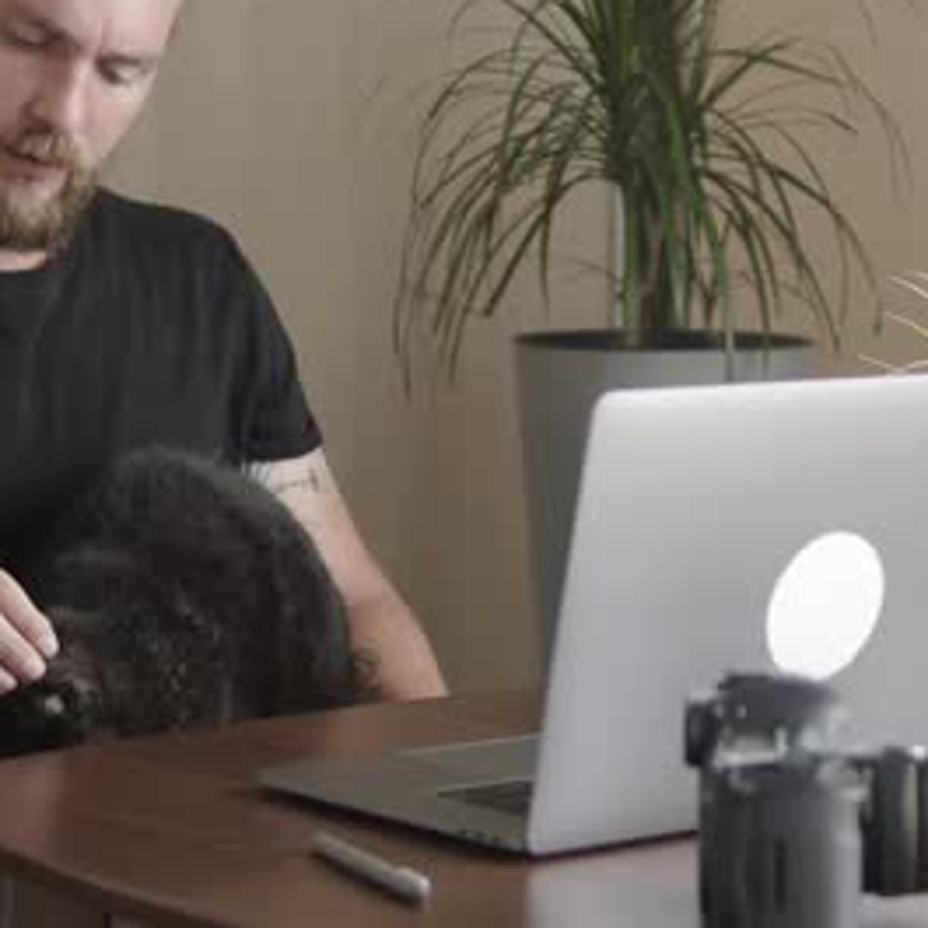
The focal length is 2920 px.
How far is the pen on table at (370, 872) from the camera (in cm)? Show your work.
Opposite edges: (309, 842), (432, 894)
Actual span ≈ 7.6 cm
Span in the image = √((432 − 309)² + (894 − 842)²) = 134 px
Depth = focal length × actual span ÷ span in the image = 2920 × 7.6 ÷ 134 = 165.6 cm
